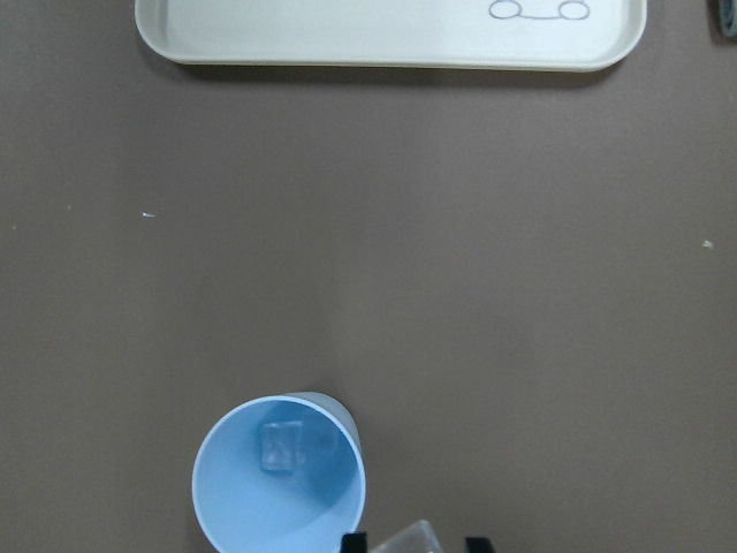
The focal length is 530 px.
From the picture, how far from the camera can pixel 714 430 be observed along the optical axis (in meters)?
0.30

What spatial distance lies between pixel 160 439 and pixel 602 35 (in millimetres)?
360

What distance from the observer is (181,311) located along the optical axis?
326 mm

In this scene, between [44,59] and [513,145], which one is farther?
[44,59]

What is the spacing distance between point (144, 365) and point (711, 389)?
33.3 centimetres

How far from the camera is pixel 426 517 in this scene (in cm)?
30.7

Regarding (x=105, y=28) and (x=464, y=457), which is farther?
(x=105, y=28)

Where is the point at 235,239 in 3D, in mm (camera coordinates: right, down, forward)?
(-82, -22, 327)

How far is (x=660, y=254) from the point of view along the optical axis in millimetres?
309

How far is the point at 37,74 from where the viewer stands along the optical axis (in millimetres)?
343

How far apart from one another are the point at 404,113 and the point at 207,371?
197mm

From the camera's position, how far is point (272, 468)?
0.994 ft

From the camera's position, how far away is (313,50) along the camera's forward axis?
12.95 inches

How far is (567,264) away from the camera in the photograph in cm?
31.3

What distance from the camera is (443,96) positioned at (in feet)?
1.06

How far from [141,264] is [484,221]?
0.21 meters

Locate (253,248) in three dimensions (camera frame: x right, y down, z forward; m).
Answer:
(-0.071, -0.016, 0.326)

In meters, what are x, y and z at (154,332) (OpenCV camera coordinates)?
(-0.132, 0.035, 0.326)

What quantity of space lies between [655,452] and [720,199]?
0.494 feet

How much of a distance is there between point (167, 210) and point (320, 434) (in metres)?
0.17
